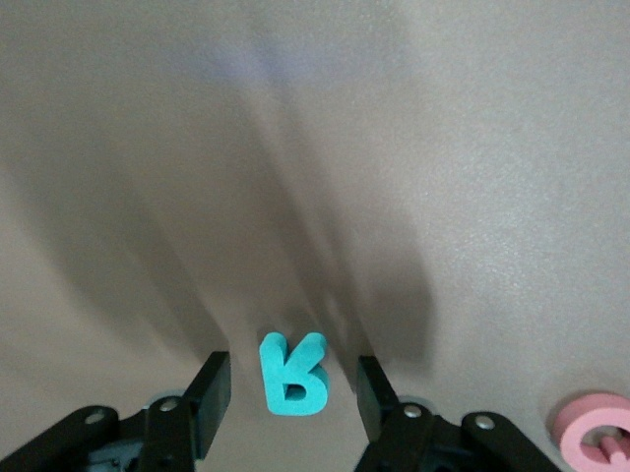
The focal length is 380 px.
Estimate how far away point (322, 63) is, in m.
0.12
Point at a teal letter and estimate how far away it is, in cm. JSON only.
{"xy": [293, 372], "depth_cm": 14.9}
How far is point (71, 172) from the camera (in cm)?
14.3
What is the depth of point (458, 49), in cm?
11.5
